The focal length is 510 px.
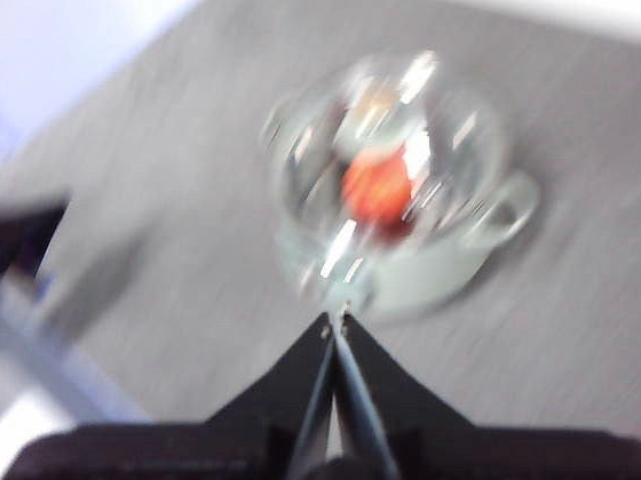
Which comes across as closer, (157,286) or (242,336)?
(242,336)

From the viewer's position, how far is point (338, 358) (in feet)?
0.37

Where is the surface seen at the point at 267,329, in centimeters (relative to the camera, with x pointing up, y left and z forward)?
(-10.1, 6.0, 58.4)

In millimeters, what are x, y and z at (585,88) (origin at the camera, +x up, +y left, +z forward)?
(208, -362, 694)

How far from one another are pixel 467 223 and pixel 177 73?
624 mm

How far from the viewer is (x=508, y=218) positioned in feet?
1.57

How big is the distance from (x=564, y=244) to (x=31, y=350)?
631 millimetres

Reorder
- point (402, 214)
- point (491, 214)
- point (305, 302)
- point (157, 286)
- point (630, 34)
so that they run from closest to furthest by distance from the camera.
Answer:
point (491, 214) < point (402, 214) < point (305, 302) < point (157, 286) < point (630, 34)

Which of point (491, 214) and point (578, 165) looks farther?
point (578, 165)

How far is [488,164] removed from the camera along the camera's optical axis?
1.582ft

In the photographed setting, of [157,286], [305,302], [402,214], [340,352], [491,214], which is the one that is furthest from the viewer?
[157,286]

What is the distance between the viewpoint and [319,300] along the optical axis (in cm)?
59.4

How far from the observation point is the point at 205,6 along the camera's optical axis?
97.7cm

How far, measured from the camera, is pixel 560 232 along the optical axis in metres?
0.58

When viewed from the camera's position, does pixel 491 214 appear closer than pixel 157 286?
Yes

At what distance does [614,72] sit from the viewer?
2.292ft

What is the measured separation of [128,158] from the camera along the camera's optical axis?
788 millimetres

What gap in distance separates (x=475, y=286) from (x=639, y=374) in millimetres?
171

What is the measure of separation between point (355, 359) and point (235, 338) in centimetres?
50.2

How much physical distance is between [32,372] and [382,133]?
1.592 ft

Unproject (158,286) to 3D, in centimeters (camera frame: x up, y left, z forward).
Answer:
(-5.7, 19.9, 64.5)

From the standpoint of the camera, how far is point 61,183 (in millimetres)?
783

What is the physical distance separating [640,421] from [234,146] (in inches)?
23.32
